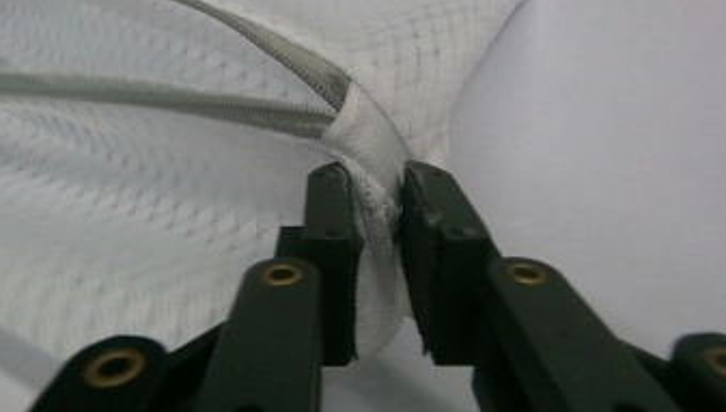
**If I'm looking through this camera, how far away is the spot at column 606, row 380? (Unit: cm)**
5.1cm

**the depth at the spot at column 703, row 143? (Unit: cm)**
16.8cm

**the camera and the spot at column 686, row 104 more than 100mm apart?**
yes

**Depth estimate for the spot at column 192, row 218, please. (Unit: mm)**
144mm

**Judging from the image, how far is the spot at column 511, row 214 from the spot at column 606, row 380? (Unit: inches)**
4.0in

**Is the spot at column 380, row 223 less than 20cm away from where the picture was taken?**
yes

